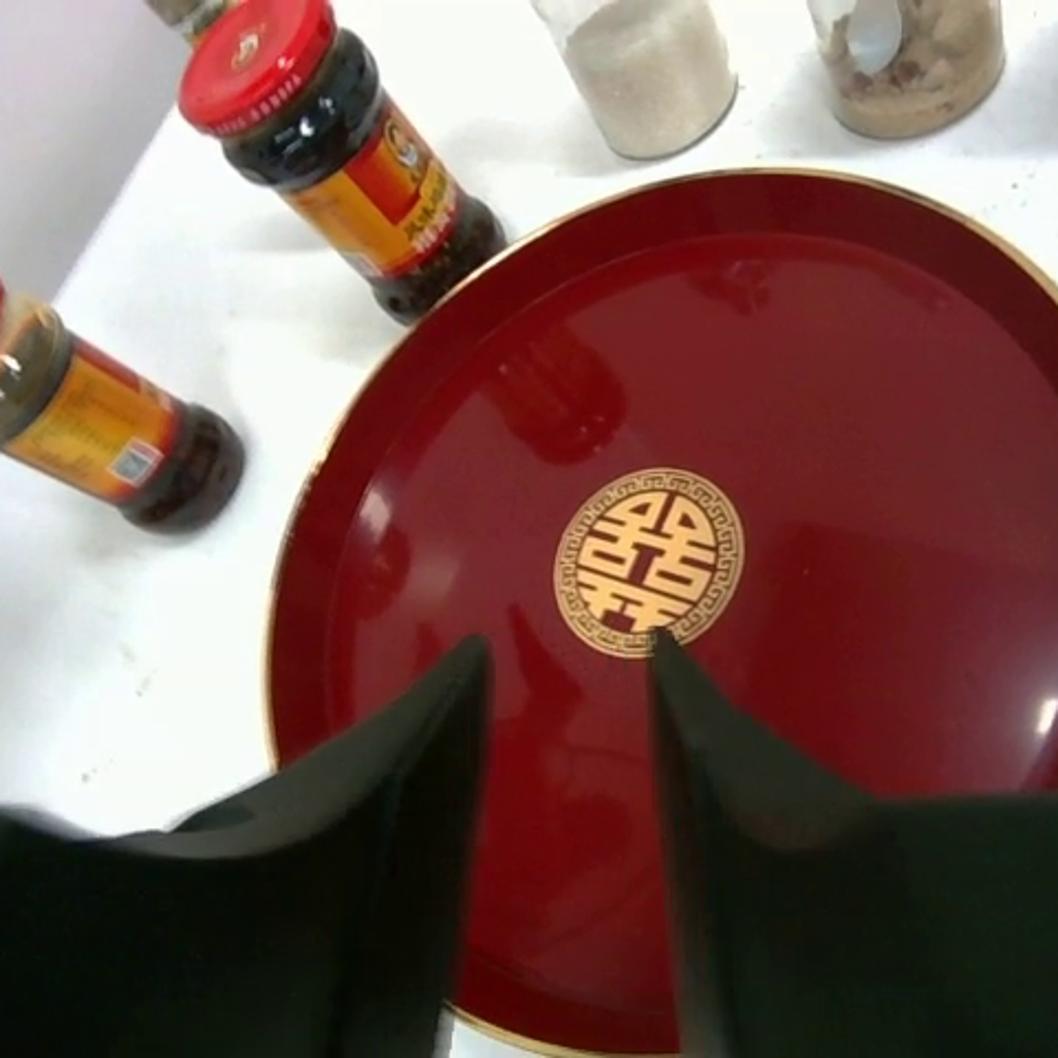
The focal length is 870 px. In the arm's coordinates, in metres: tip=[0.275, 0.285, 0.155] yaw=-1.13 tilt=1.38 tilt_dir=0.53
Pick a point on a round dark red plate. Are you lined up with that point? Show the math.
Round dark red plate: at (781, 417)
Spot straight below the gripper: (779, 792)
Gap right in the picture: about 0.015 m
Gap up in the picture: about 0.126 m
Picture right, in the arm's axes = (cos(yaw), sin(yaw)) = (cos(-1.13), sin(-1.13)) = (0.427, -0.904)
Picture up, in the arm's axes = (-sin(yaw), cos(yaw)) = (0.904, 0.427)
Move = gap right * picture right + gap up * picture up = 0.015 * (0.427, -0.904) + 0.126 * (0.904, 0.427) = (0.120, 0.040) m
New position = tip + move = (0.275, 0.285) + (0.120, 0.040) = (0.395, 0.325) m
Distance to move = sqrt(0.120^2 + 0.040^2) = 0.126 m
Lined up (within 0.02 m)? 0.126 >= 0.02, so no
